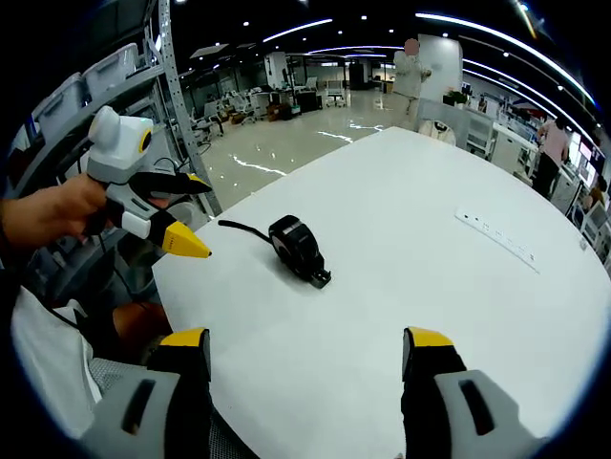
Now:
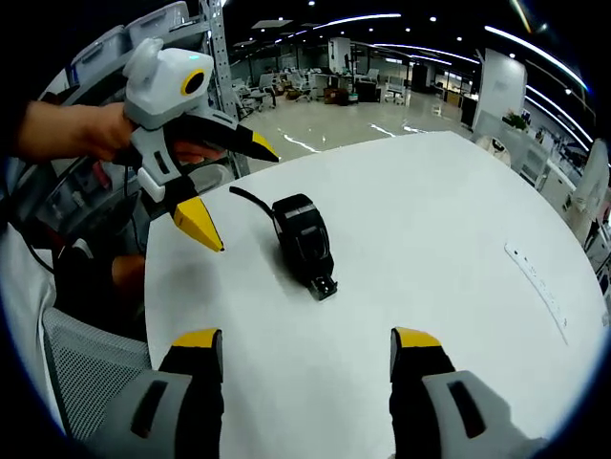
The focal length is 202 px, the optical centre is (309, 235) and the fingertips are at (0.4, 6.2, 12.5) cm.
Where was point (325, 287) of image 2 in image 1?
[322, 277]
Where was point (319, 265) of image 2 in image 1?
[314, 263]
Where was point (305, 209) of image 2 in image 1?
[296, 225]
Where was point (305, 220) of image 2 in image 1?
[299, 232]
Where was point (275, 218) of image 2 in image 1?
[274, 236]
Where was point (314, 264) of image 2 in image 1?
[310, 263]
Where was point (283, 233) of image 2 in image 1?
[283, 246]
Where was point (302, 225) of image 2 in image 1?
[298, 236]
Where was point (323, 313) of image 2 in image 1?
[325, 298]
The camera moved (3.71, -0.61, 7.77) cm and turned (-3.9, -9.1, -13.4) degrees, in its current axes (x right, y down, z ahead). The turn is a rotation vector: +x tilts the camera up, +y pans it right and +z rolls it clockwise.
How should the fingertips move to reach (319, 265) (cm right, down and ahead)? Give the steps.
In image 1: (314, 263)
Lens distortion: small
With the camera's turn undone = (314, 263) rotated by (3.9, 9.1, 13.4) degrees = (341, 254)
Disparity in x = 341 - 319 = 22 px
Pixels from centre = 341 - 309 = 32 px
Depth = (focal length · move right - pixels from centre · move ahead) / disparity = (202 · 3.71 - 32 · 7.77) / 22 = (749.42 - 248.64) / 22 = 500.78 / 22 = 22.8 cm
Right of the camera = (x - centre x) · depth / focal length = (319 - 309) · 22.8 / 202 = 1.1 cm
Down from the camera = (y - centre y) · depth / focal length = (265 - 235) · 22.8 / 202 = 3.4 cm
From the fingertips = (right, down, depth) - fingertips = (1.1, 3.4, 22.8) - (0.4, 6.2, 12.5) = (0.7, -2.8, 10.3) cm
Would the fingertips close on that exact spot? no
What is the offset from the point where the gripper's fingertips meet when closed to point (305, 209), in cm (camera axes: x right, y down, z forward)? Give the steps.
In image 1: (296, 225)
Lens distortion: small
With the camera's turn undone = (296, 225) rotated by (3.9, 9.1, 13.4) degrees = (332, 212)
Disparity in x = 332 - 305 = 27 px
Pixels from centre = 332 - 309 = 23 px
Depth = (focal length · move right - pixels from centre · move ahead) / disparity = (202 · 3.71 - 23 · 7.77) / 27 = (749.42 - 178.71) / 27 = 570.71 / 27 = 21.1 cm
Right of the camera = (x - centre x) · depth / focal length = (305 - 309) · 21.1 / 202 = -0.4 cm
Down from the camera = (y - centre y) · depth / focal length = (209 - 235) · 21.1 / 202 = -2.7 cm
From the fingertips = (right, down, depth) - fingertips = (-0.4, -2.7, 21.1) - (0.4, 6.2, 12.5) = (-0.8, -8.9, 8.6) cm
Would the fingertips close on that exact spot? no
